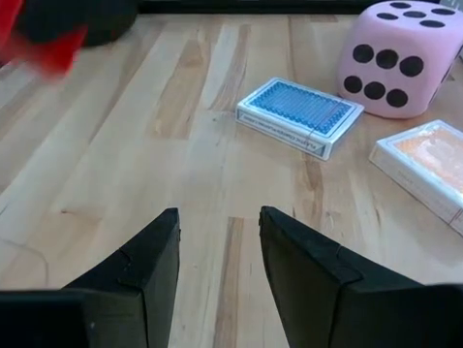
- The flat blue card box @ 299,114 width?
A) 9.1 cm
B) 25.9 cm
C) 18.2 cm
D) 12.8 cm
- A
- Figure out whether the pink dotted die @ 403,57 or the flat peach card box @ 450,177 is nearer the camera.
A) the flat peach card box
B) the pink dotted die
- A
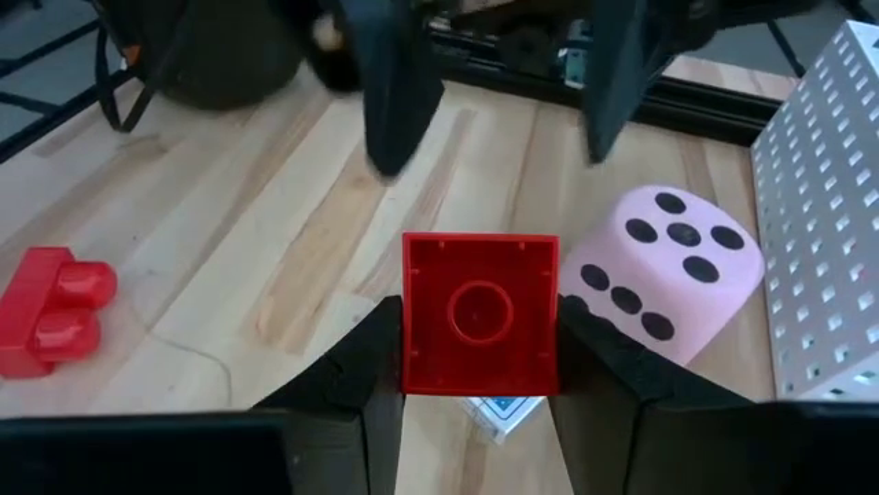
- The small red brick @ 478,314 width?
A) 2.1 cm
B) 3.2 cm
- B
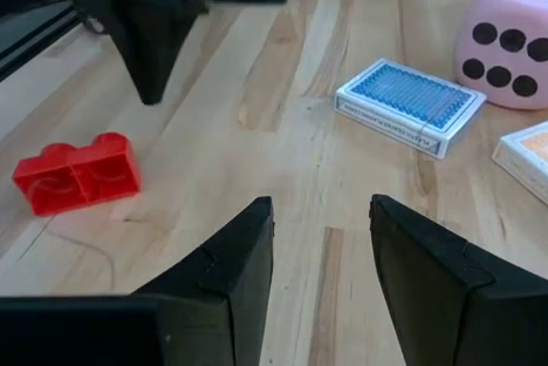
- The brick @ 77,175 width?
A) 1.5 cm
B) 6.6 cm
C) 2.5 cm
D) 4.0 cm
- D
